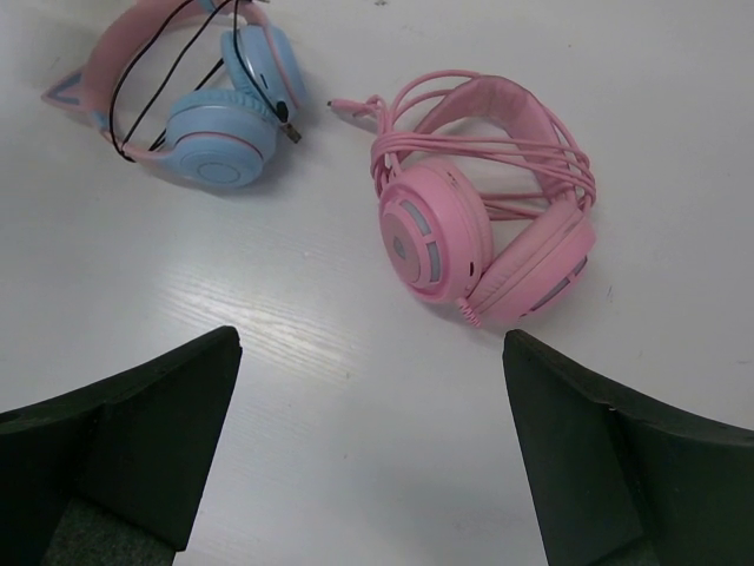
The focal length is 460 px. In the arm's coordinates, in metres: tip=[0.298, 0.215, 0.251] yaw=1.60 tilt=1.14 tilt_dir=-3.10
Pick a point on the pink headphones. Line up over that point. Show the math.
Pink headphones: pixel (436, 224)
Going straight down, the gripper lands at: (385, 380)
Gap right in the image ≈ 0.034 m
Gap up in the image ≈ 0.092 m
Image right, in the arm's axes = (cos(yaw), sin(yaw)) = (cos(1.60), sin(1.60)) = (-0.029, 1.000)
Image up, in the arm's axes = (-sin(yaw), cos(yaw)) = (-1.000, -0.029)
Move = gap right × image right + gap up × image up = 0.034 × (-0.029, 1.000) + 0.092 × (-1.000, -0.029) = (-0.093, 0.031) m
New position = tip + move = (0.298, 0.215) + (-0.093, 0.031) = (0.205, 0.246) m
Length of the move = √((-0.093)² + 0.031²) = 0.098 m
Already lined up (within 0.02 m)? 0.098 ≥ 0.02, so no
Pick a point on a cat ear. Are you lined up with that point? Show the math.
Cat ear: pixel (64, 94)
Going straight down, the gripper lands at: (385, 380)
Gap right in the image ≈ -0.289 m
Gap up in the image ≈ 0.244 m
Image right, in the arm's axes = (cos(yaw), sin(yaw)) = (cos(1.60), sin(1.60)) = (-0.029, 1.000)
Image up, in the arm's axes = (-sin(yaw), cos(yaw)) = (-1.000, -0.029)
Move = gap right × image right + gap up × image up = -0.289 × (-0.029, 1.000) + 0.244 × (-1.000, -0.029) = (-0.236, -0.296) m
New position = tip + move = (0.298, 0.215) + (-0.236, -0.296) = (0.062, -0.081) m
Length of the move = √((-0.236)² + (-0.296)²) = 0.379 m
Lined up (within 0.02 m)? 0.379 ≥ 0.02, so no
